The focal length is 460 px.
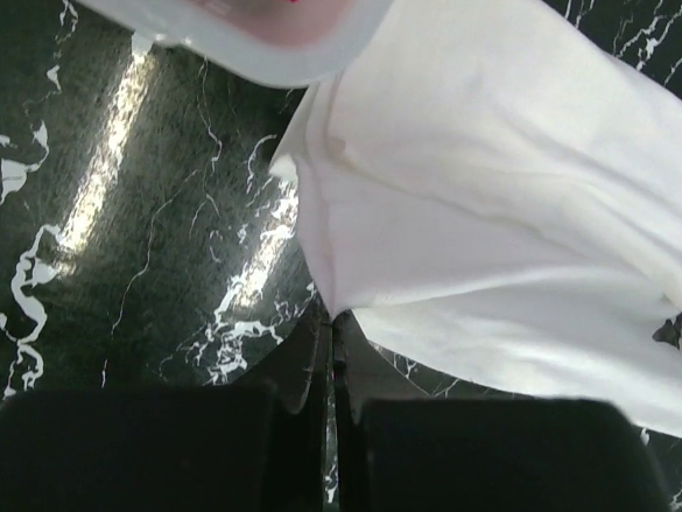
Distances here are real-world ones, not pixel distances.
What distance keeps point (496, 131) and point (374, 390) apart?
0.260 metres

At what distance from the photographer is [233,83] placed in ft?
0.861

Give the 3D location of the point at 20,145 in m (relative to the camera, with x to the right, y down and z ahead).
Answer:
(-0.179, -0.062, 0.250)

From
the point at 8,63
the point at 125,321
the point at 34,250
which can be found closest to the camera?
the point at 8,63

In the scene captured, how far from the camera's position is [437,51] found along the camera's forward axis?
275mm

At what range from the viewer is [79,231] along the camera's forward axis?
0.909 feet

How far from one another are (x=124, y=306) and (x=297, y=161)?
0.504ft

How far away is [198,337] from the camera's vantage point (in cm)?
32.7

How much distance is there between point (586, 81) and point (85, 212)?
332 mm

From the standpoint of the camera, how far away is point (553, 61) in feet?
0.950

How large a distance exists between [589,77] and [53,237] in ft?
1.172

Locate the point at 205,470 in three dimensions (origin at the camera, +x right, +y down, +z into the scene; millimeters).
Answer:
(-9, 15, 31)

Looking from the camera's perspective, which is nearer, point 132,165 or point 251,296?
point 132,165

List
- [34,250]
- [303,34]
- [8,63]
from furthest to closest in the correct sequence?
[34,250] → [8,63] → [303,34]

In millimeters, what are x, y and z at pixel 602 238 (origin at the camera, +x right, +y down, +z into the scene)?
(197, -13, 341)

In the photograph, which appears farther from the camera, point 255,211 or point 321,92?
point 255,211

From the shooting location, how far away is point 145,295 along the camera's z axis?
0.304 metres

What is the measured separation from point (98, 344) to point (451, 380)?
0.916ft

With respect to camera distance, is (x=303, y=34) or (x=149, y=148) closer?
(x=303, y=34)

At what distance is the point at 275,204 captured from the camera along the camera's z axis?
298mm

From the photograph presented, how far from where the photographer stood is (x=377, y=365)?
9.2 centimetres

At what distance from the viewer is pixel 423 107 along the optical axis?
28.3 centimetres

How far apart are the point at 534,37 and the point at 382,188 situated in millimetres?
135
